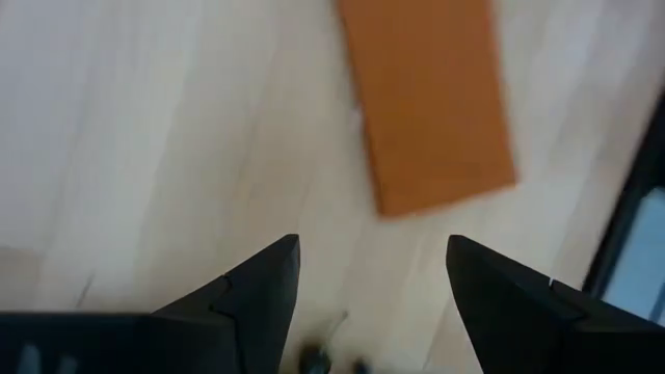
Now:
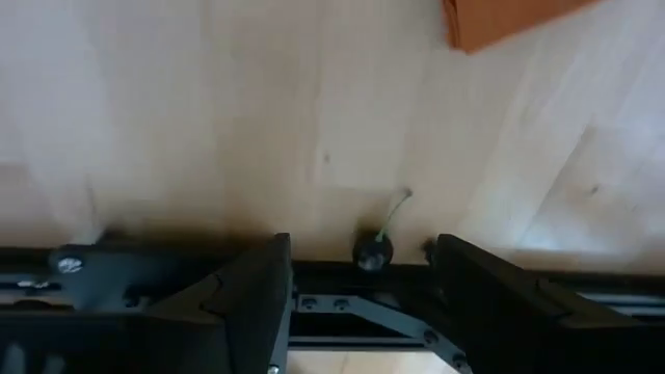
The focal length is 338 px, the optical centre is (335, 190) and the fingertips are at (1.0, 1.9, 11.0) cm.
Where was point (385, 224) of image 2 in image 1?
[327, 340]
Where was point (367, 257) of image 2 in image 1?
[311, 366]
